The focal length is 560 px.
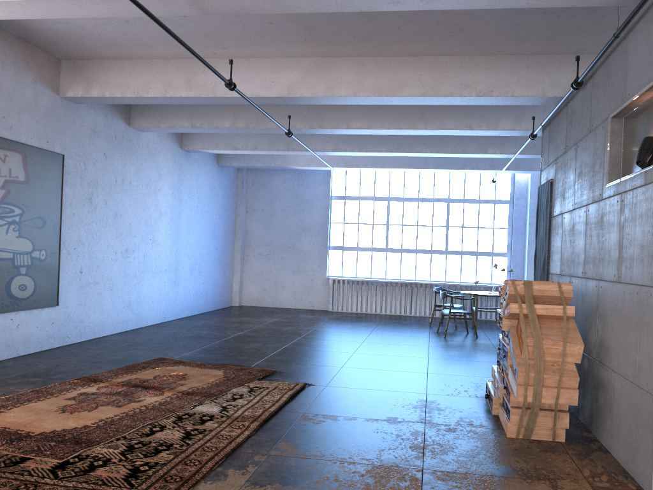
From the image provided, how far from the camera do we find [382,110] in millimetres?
8938

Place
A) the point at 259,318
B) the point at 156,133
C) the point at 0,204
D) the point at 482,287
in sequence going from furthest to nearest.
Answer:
the point at 482,287 → the point at 259,318 → the point at 156,133 → the point at 0,204

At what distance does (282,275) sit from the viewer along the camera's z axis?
14.9 meters

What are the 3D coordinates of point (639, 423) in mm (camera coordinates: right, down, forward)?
(1960, 1127, 3822)

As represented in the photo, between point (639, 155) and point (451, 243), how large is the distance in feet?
33.9

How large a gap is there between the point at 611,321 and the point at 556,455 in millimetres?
1144

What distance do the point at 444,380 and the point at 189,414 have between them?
3145 millimetres

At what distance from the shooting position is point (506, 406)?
4.93 metres

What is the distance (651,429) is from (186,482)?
2961mm

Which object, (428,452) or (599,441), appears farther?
(599,441)

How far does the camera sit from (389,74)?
279 inches

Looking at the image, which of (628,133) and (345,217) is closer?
(628,133)

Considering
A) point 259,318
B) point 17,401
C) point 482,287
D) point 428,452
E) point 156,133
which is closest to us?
point 428,452

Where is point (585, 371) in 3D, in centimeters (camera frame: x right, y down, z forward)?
(217, 105, 522)

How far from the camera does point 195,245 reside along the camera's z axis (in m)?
12.4

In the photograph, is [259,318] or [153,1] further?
[259,318]

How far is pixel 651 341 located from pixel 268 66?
561 centimetres

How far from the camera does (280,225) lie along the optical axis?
1489 centimetres

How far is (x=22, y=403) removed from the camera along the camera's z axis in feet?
16.4

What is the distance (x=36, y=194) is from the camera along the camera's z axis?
7375 mm

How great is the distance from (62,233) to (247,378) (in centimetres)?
376

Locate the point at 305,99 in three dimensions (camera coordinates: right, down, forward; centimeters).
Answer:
(-59, -206, 737)

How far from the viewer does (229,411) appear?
502 cm
